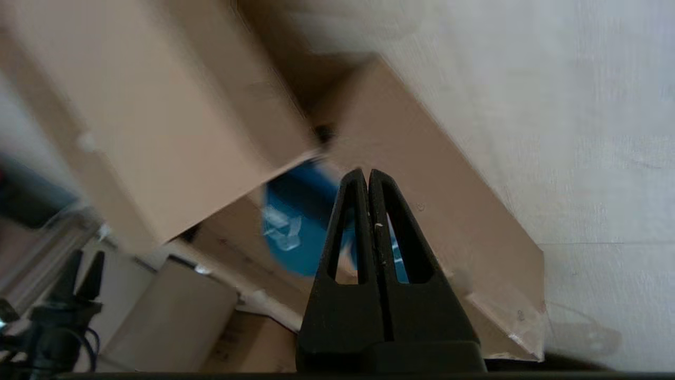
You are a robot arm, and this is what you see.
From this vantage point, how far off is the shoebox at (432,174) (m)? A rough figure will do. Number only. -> 0.28
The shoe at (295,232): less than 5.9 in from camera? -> no
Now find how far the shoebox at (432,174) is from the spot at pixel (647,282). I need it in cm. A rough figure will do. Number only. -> 29
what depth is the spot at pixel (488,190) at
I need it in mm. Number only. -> 332
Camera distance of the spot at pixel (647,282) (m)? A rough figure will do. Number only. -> 0.36
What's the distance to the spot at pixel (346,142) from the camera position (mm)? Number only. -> 223
